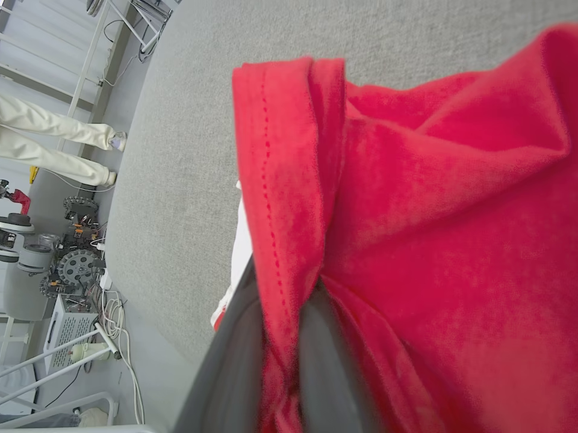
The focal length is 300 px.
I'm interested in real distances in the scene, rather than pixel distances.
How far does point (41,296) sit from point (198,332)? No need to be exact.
Roughly 220 centimetres.
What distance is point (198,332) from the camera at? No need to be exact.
About 24 centimetres from the camera.
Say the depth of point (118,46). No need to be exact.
The camera is 227 centimetres from point (118,46).
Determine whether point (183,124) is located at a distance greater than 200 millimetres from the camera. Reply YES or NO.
YES
